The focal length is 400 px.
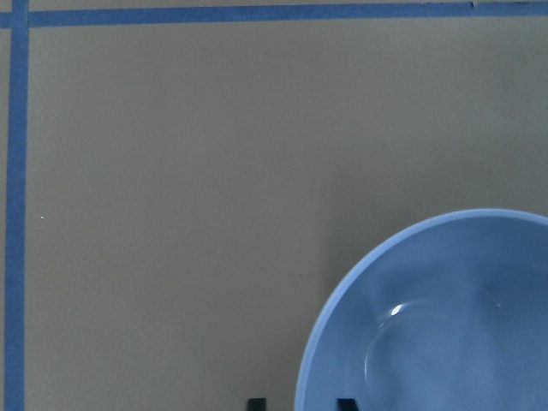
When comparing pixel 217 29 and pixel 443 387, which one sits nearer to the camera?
pixel 443 387

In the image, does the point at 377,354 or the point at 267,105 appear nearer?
the point at 377,354

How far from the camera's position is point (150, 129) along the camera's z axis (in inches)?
8.52

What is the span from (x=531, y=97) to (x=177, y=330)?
0.237m

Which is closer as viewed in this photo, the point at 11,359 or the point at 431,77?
the point at 11,359

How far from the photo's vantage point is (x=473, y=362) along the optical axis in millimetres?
203

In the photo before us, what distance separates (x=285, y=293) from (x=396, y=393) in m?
0.074

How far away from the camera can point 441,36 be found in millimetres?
233

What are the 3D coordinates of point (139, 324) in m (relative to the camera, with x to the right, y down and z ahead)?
(-0.069, 0.059, 0.203)

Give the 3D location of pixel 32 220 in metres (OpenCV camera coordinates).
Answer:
(-0.126, 0.007, 0.206)

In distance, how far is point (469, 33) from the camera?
0.767 ft

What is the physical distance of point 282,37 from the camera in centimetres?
22.8

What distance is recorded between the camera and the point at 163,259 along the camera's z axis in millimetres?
208

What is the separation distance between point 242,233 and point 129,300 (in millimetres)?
67

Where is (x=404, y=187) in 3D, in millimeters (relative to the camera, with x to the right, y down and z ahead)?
(72, -11, 219)

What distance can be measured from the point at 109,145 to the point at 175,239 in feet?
0.205

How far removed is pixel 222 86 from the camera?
8.73 inches

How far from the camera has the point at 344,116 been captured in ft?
0.731

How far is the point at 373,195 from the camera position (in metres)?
0.218

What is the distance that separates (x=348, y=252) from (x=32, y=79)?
0.196 metres

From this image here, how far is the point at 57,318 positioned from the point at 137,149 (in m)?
0.095
